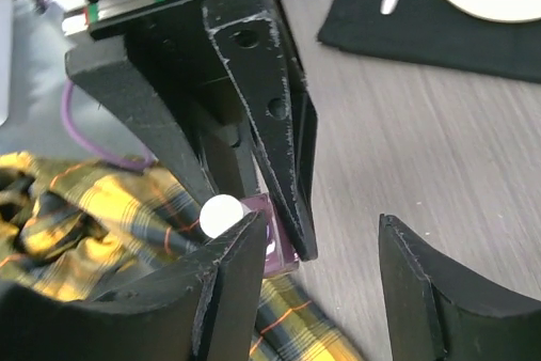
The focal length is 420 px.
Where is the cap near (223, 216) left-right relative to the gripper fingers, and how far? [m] left by 0.032 m
